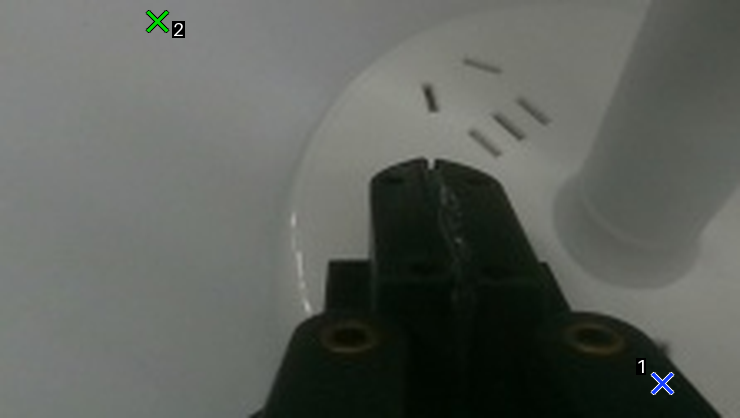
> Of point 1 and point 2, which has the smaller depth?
point 1
